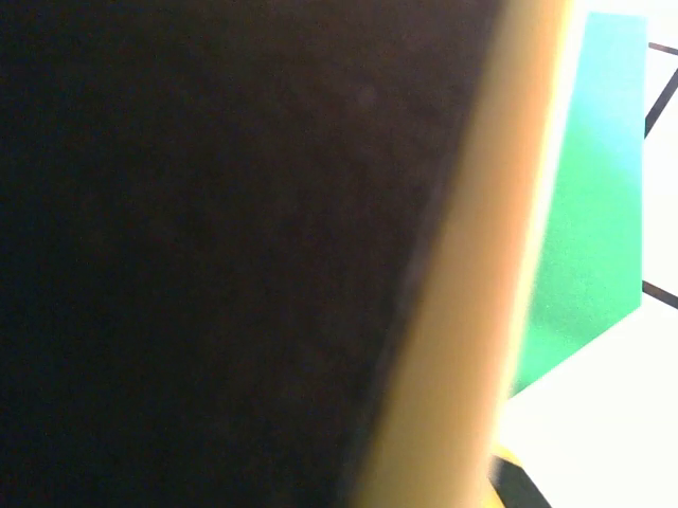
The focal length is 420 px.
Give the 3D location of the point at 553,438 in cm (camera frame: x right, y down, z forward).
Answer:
(5.8, 4.9, 11.2)

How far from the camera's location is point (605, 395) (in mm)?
114

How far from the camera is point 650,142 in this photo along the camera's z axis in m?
0.147

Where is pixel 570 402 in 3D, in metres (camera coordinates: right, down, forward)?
(0.064, 0.040, 0.115)

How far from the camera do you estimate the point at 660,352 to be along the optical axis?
0.117 m

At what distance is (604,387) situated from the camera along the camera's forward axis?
0.115 m

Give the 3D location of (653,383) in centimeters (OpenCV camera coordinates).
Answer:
(8.6, 3.4, 11.4)

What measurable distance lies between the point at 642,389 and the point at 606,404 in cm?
1.1

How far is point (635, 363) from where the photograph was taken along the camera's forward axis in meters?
0.117

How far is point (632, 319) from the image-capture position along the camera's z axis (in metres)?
0.122

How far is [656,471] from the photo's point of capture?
105 millimetres

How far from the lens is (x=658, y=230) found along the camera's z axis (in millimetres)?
132

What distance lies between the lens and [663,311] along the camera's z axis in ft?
0.398
